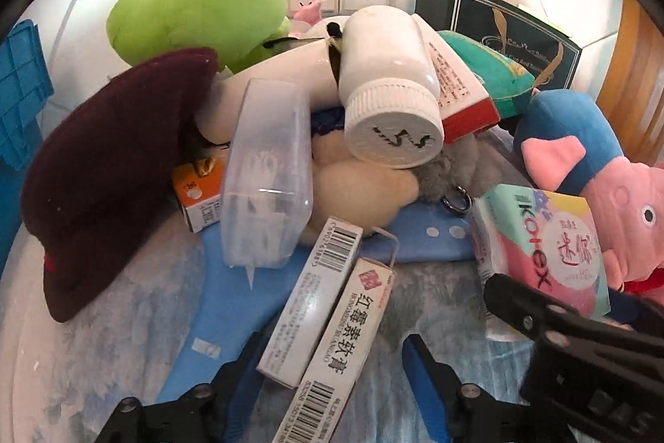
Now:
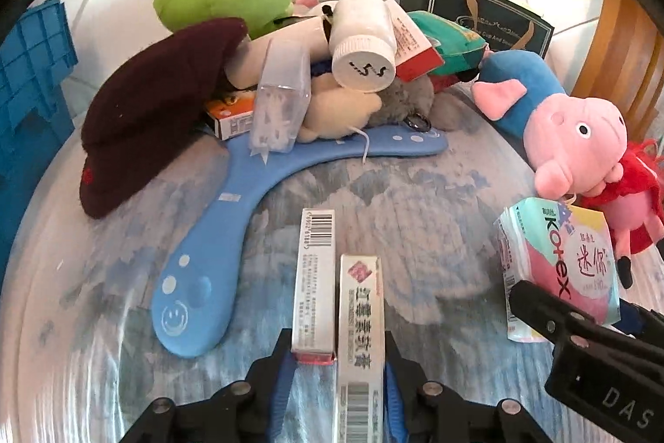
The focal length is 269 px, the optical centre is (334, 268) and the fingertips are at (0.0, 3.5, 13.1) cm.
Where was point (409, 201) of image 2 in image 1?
[447, 337]
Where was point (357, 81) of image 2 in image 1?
[384, 153]
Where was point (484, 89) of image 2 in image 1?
[538, 150]
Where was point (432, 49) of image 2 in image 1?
[489, 99]
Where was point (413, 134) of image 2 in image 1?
[452, 223]
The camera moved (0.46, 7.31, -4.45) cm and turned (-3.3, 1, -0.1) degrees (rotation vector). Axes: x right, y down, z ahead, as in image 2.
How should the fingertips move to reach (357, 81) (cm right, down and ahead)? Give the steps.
Match in image 1: (384, 153)
Lens distortion: too large to triangulate
Depth ≈ 15.7 cm
Right of the camera ≈ 1.7 cm
Down from the camera ≈ -13.3 cm
Offset = (right, down, depth) − fingertips = (1.7, -13.3, 15.7) − (0.0, 3.5, 13.1) = (1.7, -16.8, 2.6) cm
Between the fingers? no
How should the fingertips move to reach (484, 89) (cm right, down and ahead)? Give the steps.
Match in image 1: (538, 150)
Lens distortion: too large to triangulate
Depth ≈ 17.5 cm
Right of the camera ≈ 13.6 cm
Down from the camera ≈ -16.2 cm
Offset = (right, down, depth) − fingertips = (13.6, -16.2, 17.5) − (0.0, 3.5, 13.1) = (13.6, -19.7, 4.4) cm
Between the fingers? no
